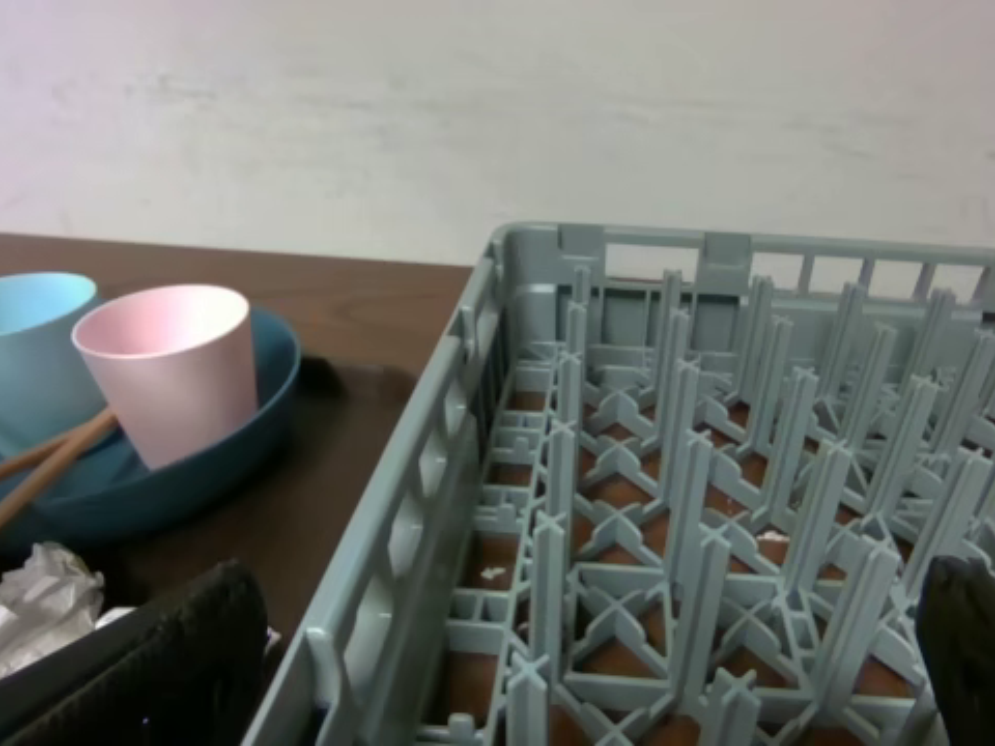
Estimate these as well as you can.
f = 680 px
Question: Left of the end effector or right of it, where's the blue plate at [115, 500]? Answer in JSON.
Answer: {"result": "left"}

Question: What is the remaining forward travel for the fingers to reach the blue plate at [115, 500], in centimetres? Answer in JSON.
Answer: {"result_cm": 16.3}

